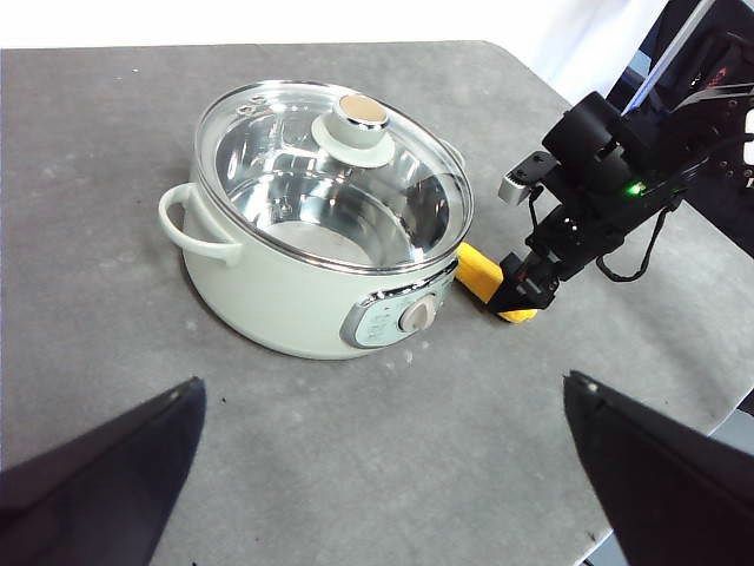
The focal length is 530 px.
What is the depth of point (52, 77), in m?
0.628
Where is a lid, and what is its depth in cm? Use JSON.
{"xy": [315, 205], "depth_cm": 57.4}
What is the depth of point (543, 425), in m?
0.516
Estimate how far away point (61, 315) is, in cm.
44.0
